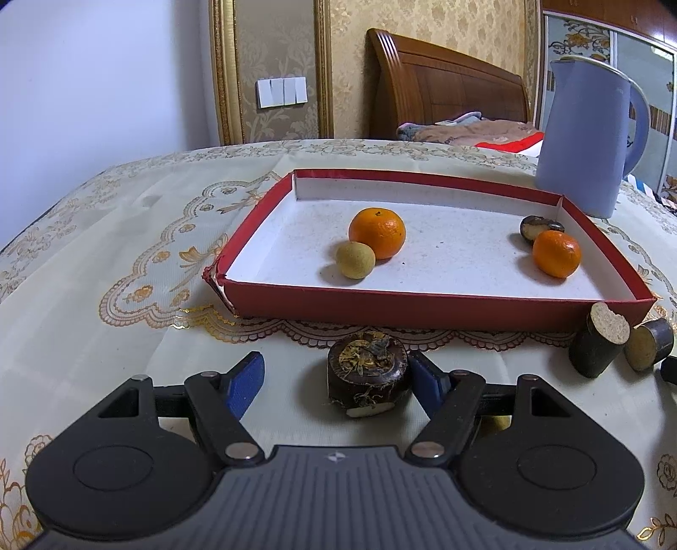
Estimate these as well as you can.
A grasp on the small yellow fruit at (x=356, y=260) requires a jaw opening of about 26 millimeters.
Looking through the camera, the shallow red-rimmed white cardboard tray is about 232 millimeters away.
